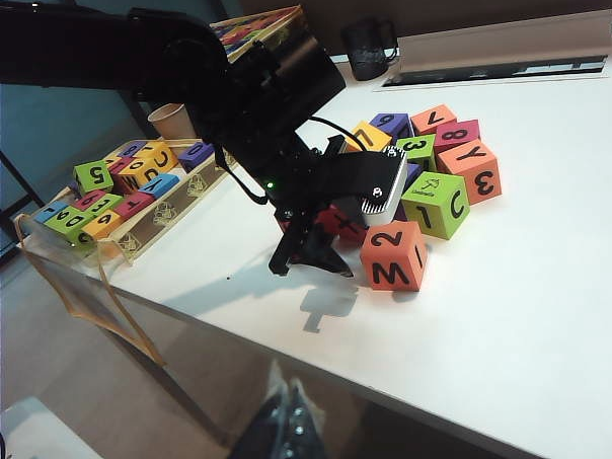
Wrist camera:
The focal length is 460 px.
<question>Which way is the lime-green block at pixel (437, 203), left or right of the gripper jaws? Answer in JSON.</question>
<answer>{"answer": "right"}</answer>
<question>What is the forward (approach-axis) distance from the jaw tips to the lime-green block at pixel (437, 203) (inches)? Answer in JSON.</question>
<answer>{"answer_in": 14.0}</answer>
